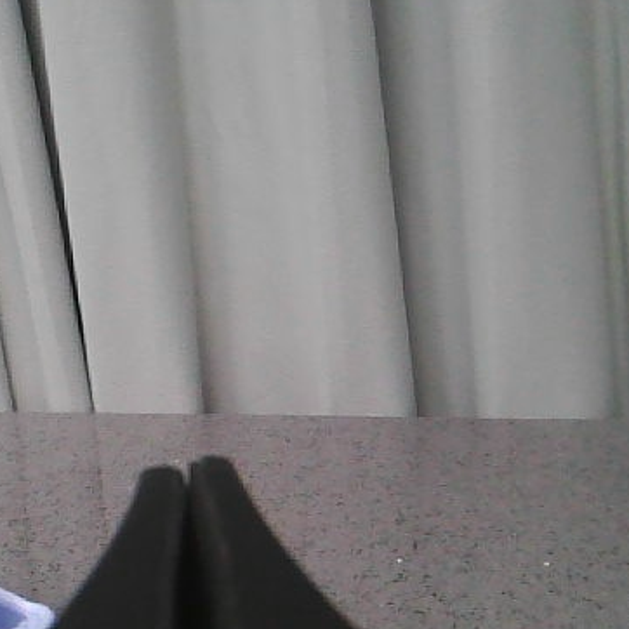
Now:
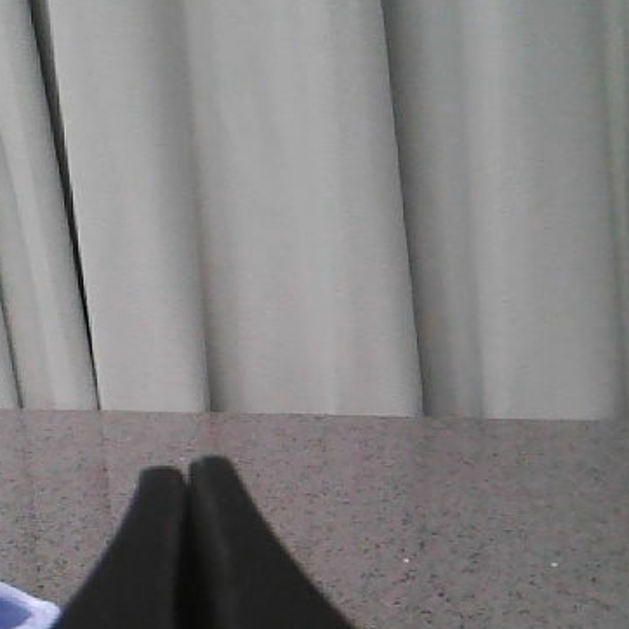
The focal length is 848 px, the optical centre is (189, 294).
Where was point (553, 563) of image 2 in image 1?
[545, 562]
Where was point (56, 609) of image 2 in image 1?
[50, 612]
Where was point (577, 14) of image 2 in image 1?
[566, 16]
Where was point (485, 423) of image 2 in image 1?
[477, 423]
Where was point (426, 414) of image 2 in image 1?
[419, 414]
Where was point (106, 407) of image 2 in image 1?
[100, 410]
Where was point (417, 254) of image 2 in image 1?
[409, 255]
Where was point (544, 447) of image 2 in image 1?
[536, 447]
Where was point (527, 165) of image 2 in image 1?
[517, 167]
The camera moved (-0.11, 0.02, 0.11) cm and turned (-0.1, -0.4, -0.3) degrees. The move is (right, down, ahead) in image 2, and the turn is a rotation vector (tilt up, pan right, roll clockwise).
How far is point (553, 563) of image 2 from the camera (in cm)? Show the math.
Match in image 1: (545, 562)
Lens distortion: small
With the camera's turn undone = (545, 562) rotated by (0.1, 0.4, 0.3) degrees = (550, 563)
Disparity in x = 550 - 553 = -3 px, too small to triangulate
Depth ≈ 44.0 cm
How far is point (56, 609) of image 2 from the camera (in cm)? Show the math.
Match in image 1: (50, 612)
Lens distortion: small
With the camera's turn undone = (50, 612) rotated by (0.1, 0.4, 0.3) degrees = (55, 609)
Disparity in x = 55 - 56 = -1 px, too small to triangulate
Depth ≈ 31.5 cm
